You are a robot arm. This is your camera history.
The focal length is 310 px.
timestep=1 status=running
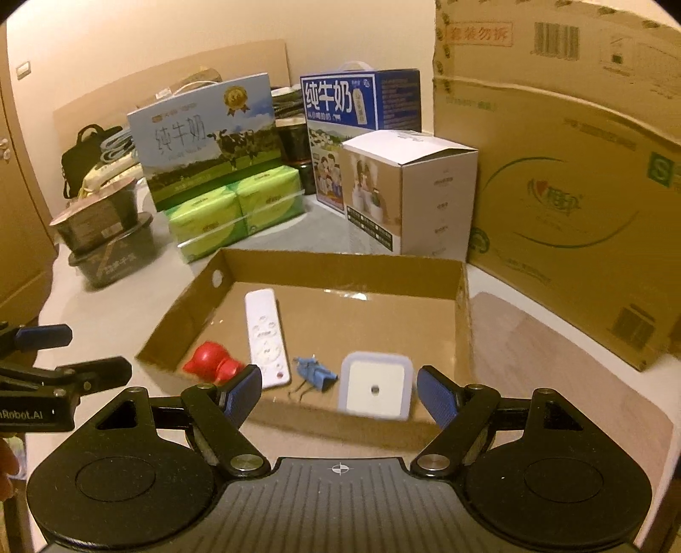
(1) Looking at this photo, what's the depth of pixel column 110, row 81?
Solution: 978 millimeters
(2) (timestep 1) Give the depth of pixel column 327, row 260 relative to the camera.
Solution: 402 millimeters
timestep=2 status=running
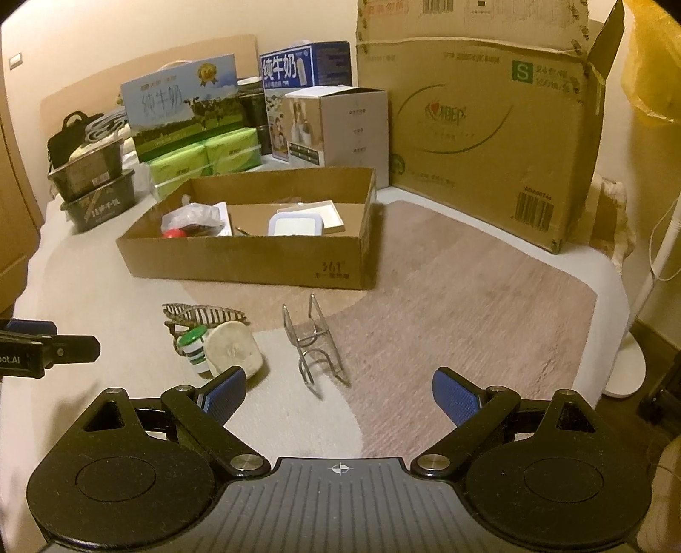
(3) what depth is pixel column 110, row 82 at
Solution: 1036 millimeters
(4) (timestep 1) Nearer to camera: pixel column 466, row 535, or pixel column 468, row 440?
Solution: pixel column 466, row 535
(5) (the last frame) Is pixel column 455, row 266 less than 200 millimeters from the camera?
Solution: no
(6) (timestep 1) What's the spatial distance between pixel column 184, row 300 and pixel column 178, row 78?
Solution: 1481 millimeters
